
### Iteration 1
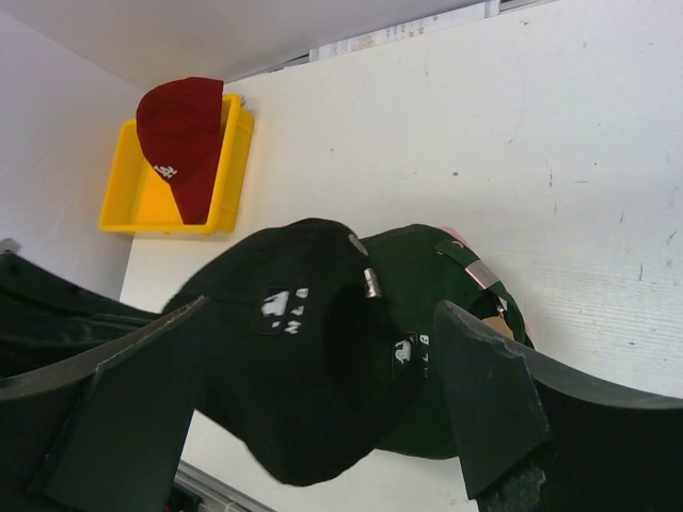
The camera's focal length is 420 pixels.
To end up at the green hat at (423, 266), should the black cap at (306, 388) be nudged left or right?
Right.
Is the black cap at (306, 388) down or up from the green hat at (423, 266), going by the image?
Down.

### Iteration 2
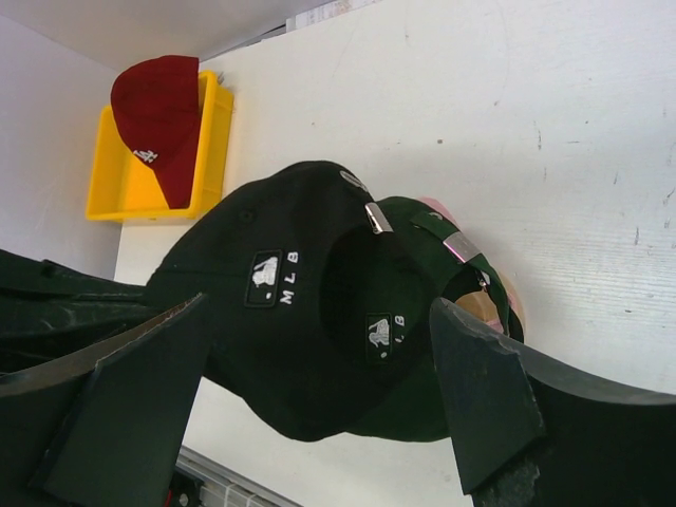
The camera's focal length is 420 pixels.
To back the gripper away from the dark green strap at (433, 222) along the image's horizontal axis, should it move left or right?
Left.
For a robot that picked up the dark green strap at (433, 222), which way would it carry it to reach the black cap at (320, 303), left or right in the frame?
Left.
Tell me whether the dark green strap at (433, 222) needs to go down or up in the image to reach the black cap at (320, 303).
Down.
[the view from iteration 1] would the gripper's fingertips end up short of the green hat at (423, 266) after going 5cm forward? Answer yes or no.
Yes.
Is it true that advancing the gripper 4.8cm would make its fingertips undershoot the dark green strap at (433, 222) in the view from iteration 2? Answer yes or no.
Yes.
